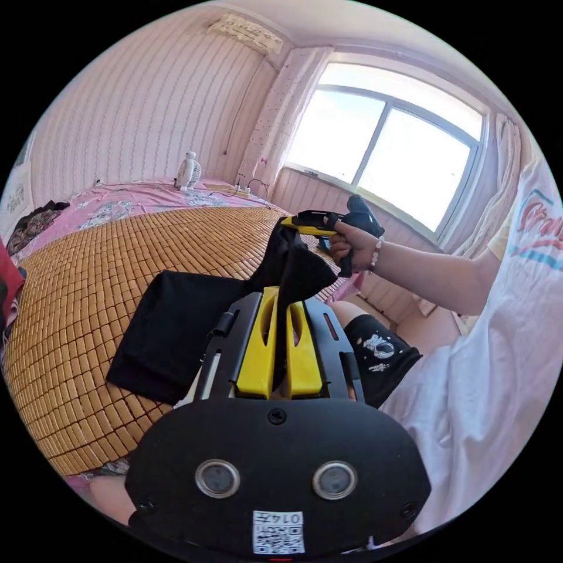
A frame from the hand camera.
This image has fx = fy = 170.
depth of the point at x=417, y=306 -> 125.9 cm
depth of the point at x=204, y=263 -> 47.1 cm
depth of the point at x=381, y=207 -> 129.5 cm
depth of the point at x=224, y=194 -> 115.4 cm
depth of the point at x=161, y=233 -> 51.1 cm
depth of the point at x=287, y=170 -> 161.5 cm
